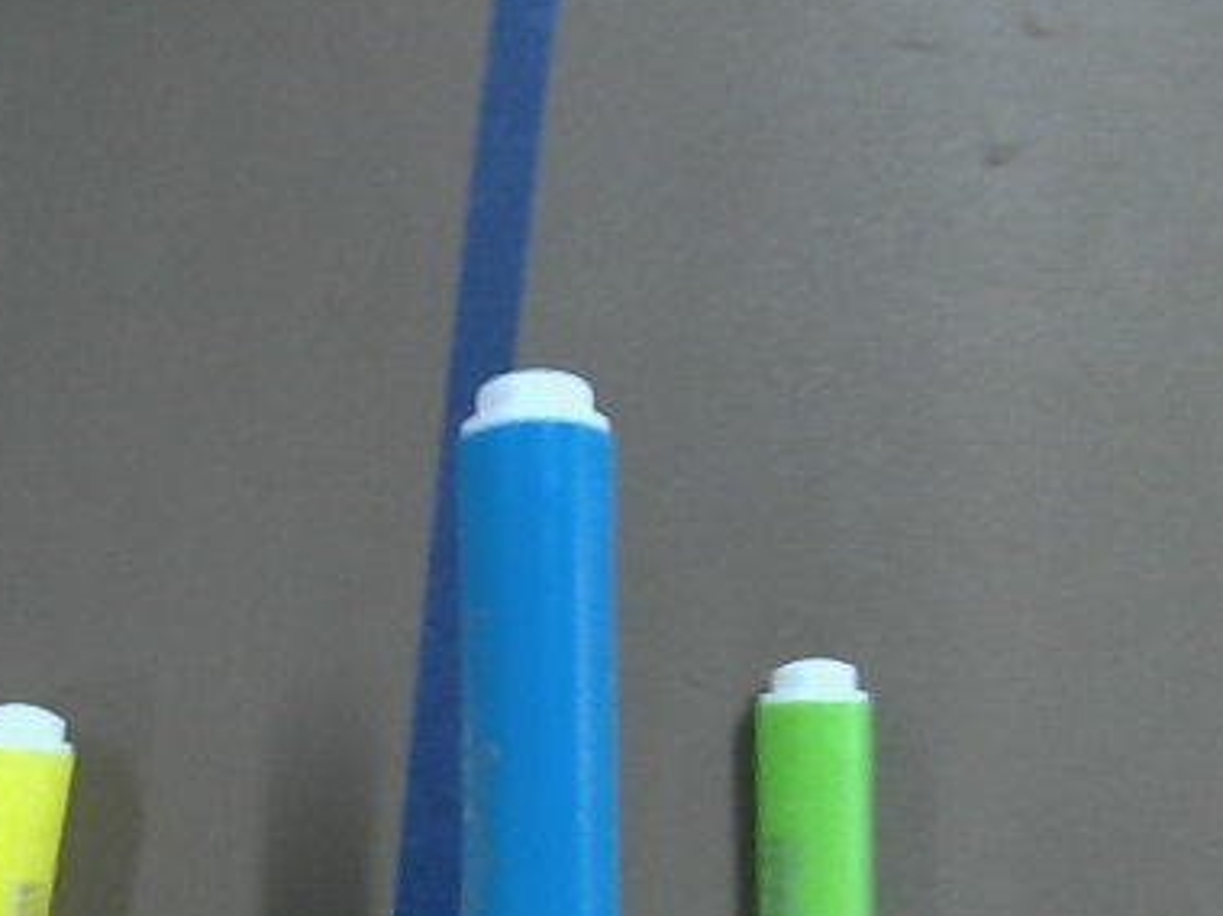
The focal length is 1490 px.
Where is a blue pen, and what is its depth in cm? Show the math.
Position in the image: (534, 443)
Edge pixels: (467, 899), (618, 897)
Span in the image = √((618 - 467)² + (899 - 897)²) = 151 px
Physical span ≈ 1.5 cm
Distance from the camera = focal length × physical span / span in the image = 1490 × 1.5 / 151 = 14.8 cm
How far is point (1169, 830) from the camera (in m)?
0.22
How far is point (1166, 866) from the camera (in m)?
0.22
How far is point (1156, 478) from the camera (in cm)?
22.2
